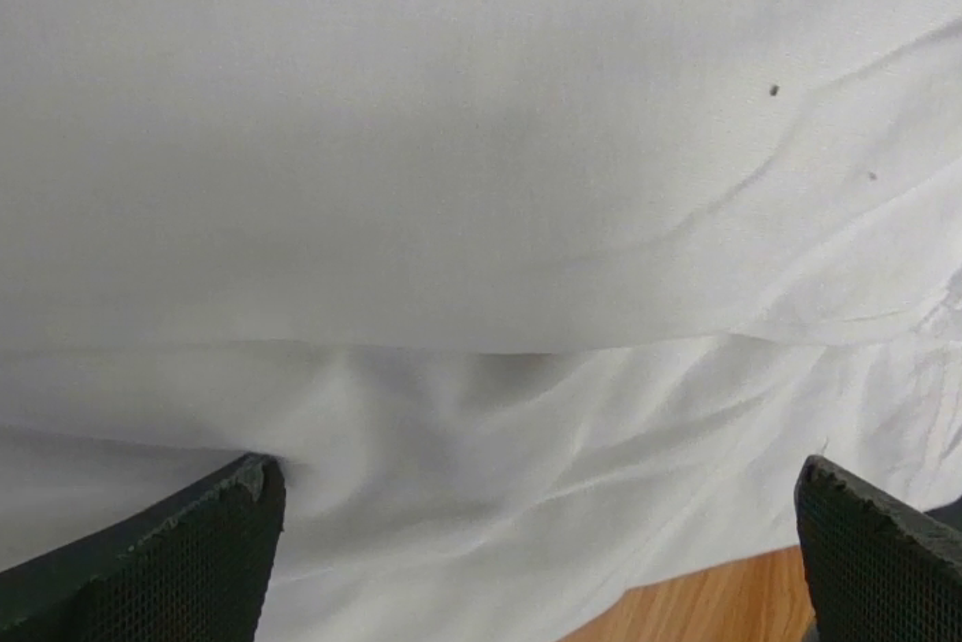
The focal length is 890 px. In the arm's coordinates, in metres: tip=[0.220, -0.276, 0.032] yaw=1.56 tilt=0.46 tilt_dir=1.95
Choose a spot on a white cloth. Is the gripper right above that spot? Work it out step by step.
White cloth: at (537, 192)
Going straight down, the gripper lands at: (499, 419)
Gap right in the image ≈ 0.010 m
Gap up in the image ≈ 0.041 m
Image right, in the arm's axes = (cos(yaw), sin(yaw)) = (cos(1.56), sin(1.56)) = (0.011, 1.000)
Image up, in the arm's axes = (-sin(yaw), cos(yaw)) = (-1.000, 0.011)
Move = gap right × image right + gap up × image up = 0.010 × (0.011, 1.000) + 0.041 × (-1.000, 0.011) = (-0.041, 0.010) m
New position = tip + move = (0.220, -0.276) + (-0.041, 0.010) = (0.179, -0.266) m
Length of the move = √((-0.041)² + 0.010²) = 0.042 m
Lined up (within 0.02 m)? 0.042 ≥ 0.02, so no
